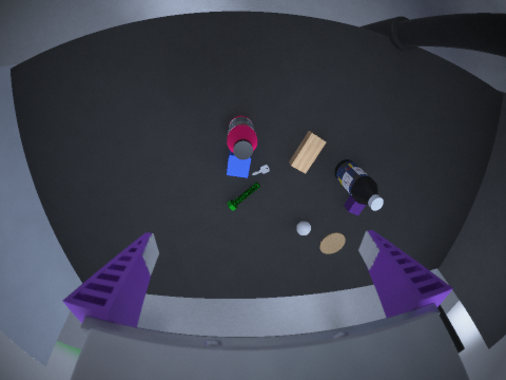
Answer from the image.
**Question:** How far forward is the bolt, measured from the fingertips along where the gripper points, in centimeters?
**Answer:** 39.3

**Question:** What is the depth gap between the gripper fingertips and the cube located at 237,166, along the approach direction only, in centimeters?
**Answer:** 36.6

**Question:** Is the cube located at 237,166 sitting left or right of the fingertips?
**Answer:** left

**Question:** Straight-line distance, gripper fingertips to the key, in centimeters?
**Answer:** 43.6

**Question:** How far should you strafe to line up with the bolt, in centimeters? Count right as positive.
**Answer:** -0.6

